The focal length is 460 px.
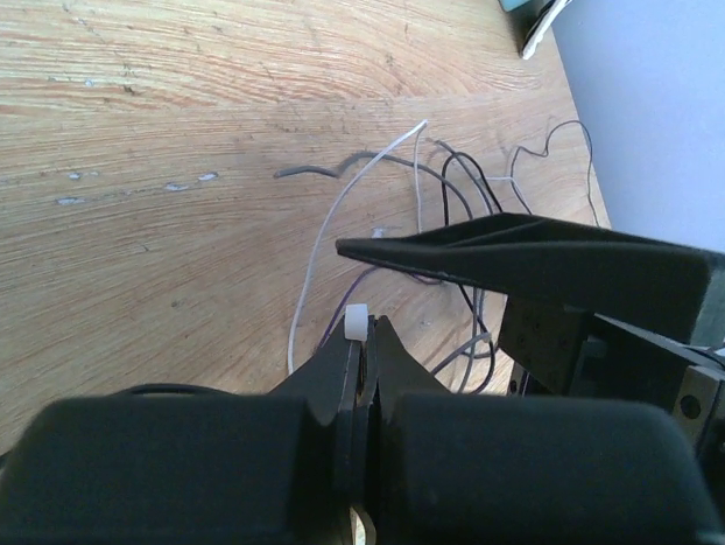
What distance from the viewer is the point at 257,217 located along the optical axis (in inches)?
8.00

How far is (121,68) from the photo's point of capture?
0.17 metres

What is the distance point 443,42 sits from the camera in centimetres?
37.3

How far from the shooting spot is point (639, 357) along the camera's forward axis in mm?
147

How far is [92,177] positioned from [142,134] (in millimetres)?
27

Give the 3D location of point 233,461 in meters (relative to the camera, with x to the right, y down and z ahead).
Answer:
(-0.009, 0.013, 0.031)

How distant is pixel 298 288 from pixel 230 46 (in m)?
0.12

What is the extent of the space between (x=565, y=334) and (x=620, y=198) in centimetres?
65.6

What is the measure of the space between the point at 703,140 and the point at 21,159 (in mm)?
772

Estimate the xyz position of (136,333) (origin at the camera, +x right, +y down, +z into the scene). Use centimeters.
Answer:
(-7.8, 2.1, 15.7)

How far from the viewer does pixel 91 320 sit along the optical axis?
0.482 ft

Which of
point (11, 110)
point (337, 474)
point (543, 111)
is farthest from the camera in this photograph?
point (543, 111)

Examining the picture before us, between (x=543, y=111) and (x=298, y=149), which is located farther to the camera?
(x=543, y=111)

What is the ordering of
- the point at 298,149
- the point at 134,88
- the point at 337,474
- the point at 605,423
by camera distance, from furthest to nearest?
1. the point at 298,149
2. the point at 134,88
3. the point at 337,474
4. the point at 605,423

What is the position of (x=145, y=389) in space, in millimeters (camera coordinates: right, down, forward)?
(-74, 40, 155)

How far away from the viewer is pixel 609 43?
65.1 cm

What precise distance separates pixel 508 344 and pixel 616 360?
0.159ft

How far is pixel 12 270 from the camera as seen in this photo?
0.13 metres

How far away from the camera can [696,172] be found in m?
0.65

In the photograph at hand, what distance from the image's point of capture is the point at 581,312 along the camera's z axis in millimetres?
156

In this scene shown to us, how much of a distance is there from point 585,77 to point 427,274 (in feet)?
2.21

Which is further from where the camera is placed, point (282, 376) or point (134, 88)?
point (282, 376)

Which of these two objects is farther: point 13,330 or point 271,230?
point 271,230
